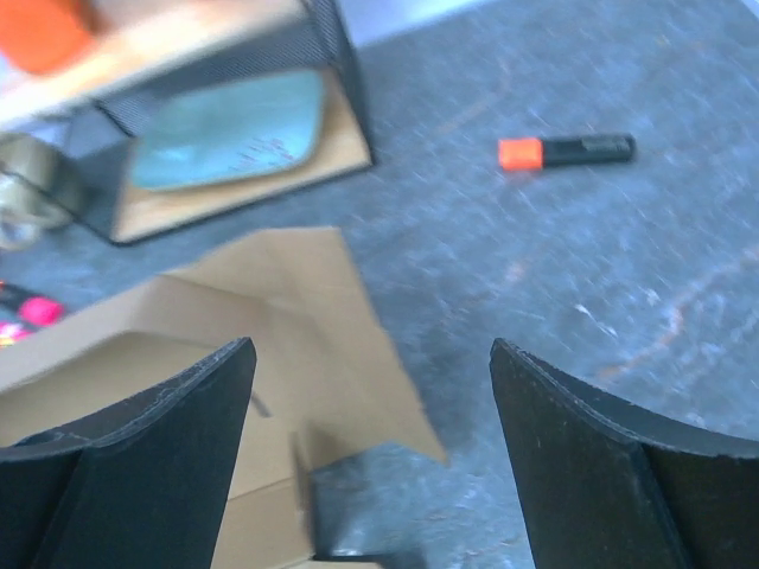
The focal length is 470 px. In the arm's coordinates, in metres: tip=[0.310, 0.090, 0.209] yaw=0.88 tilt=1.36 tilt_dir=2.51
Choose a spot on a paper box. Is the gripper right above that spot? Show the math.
Paper box: pixel (336, 396)
Where the gripper would land: (457, 444)
Gap right in the image ≈ -0.073 m
Gap up in the image ≈ 0.028 m
Image right, in the arm's axes = (cos(yaw), sin(yaw)) = (cos(0.88), sin(0.88)) = (0.637, 0.771)
Image up, in the arm's axes = (-sin(yaw), cos(yaw)) = (-0.771, 0.637)
Move = gap right * image right + gap up * image up = -0.073 * (0.637, 0.771) + 0.028 * (-0.771, 0.637) = (-0.068, -0.038) m
Goal = tip + move = (0.310, 0.090) + (-0.068, -0.038) = (0.242, 0.052) m
Length of the move = sqrt((-0.068)^2 + (-0.038)^2) = 0.078 m
Lined up (within 0.02 m)? 0.078 >= 0.02, so no
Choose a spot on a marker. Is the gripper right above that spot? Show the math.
Marker: pixel (597, 148)
Where the gripper would land: (457, 444)
Gap right in the image ≈ 0.136 m
Gap up in the image ≈ 0.220 m
Image right, in the arm's axes = (cos(yaw), sin(yaw)) = (cos(0.88), sin(0.88)) = (0.637, 0.771)
Image up, in the arm's axes = (-sin(yaw), cos(yaw)) = (-0.771, 0.637)
Move = gap right * image right + gap up * image up = 0.136 * (0.637, 0.771) + 0.220 * (-0.771, 0.637) = (-0.083, 0.245) m
Goal = tip + move = (0.310, 0.090) + (-0.083, 0.245) = (0.227, 0.335) m
Length of the move = sqrt((-0.083)^2 + 0.245^2) = 0.259 m
Lined up (within 0.02 m)? 0.259 >= 0.02, so no
